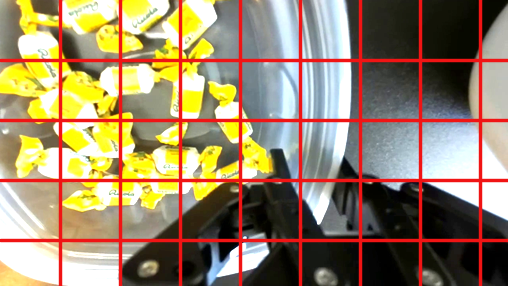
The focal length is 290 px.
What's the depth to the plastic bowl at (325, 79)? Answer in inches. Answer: ~5.4 inches.
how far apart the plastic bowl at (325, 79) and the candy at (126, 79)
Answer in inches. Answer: ~3.8 inches.
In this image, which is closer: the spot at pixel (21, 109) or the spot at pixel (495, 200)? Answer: The spot at pixel (21, 109).
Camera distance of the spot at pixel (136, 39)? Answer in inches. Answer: ~5.5 inches.
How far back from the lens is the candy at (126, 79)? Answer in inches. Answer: ~5.5 inches.
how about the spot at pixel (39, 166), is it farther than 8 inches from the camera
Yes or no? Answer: No.
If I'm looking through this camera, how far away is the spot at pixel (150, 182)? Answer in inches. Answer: ~6.6 inches.
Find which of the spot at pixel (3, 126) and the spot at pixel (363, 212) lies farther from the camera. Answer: The spot at pixel (3, 126).
